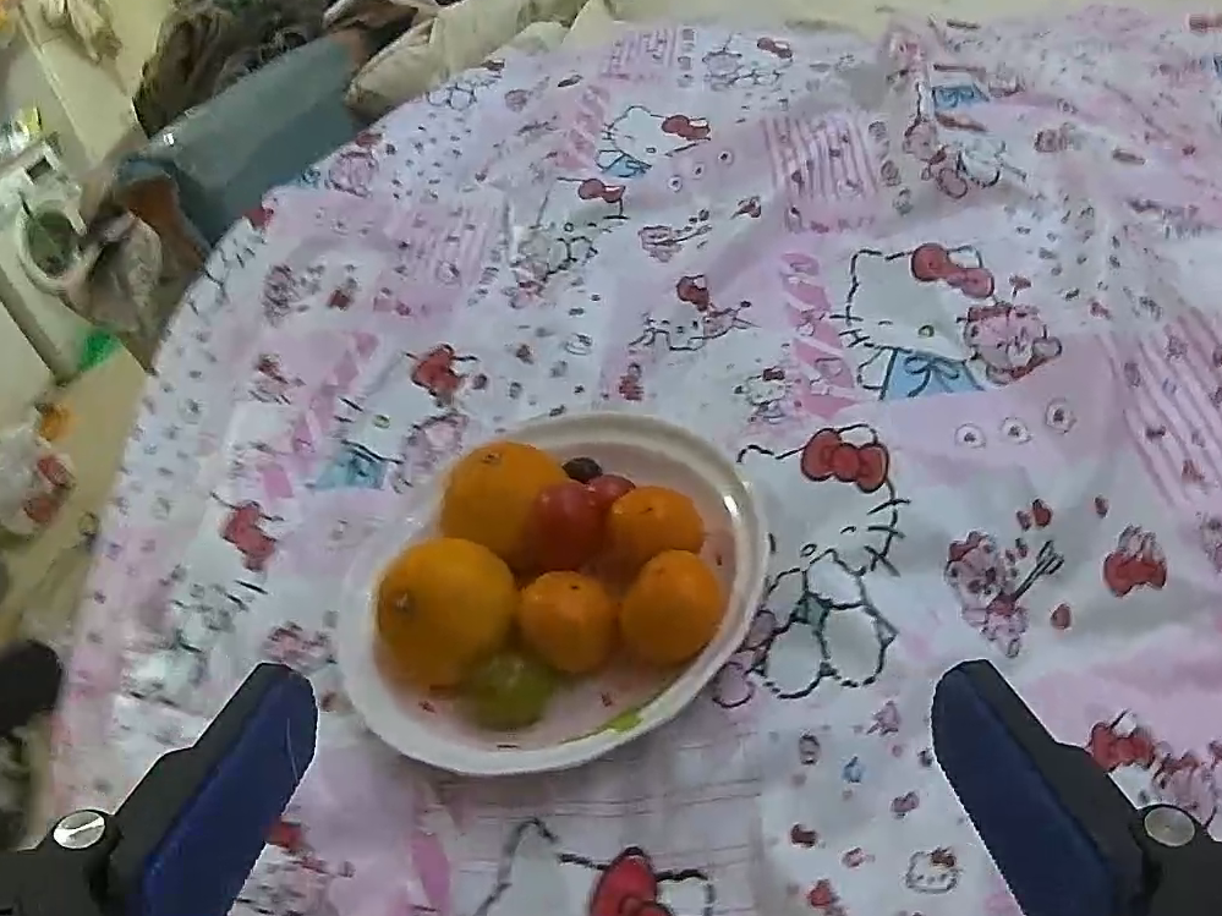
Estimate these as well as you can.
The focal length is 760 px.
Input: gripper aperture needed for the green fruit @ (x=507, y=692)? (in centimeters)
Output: The span of the green fruit @ (x=507, y=692) from edge to edge is 3.3 centimetres.
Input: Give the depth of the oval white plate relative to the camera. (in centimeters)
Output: The depth at the oval white plate is 28.4 centimetres.
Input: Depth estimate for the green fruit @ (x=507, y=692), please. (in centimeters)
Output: The green fruit @ (x=507, y=692) has a depth from the camera of 28.5 centimetres.
